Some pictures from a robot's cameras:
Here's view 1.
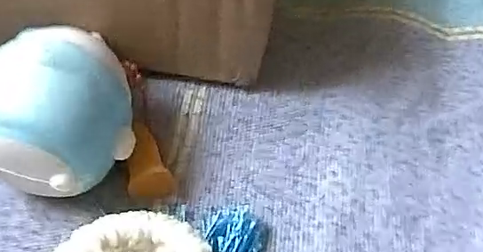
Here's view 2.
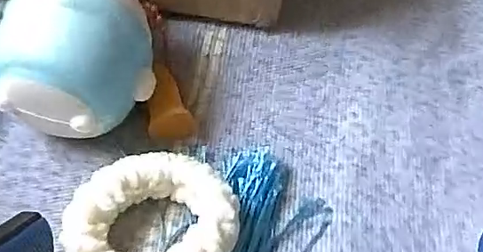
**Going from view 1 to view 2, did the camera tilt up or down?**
down

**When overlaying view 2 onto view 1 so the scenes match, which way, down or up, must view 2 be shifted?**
down

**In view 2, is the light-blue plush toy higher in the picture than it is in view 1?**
yes

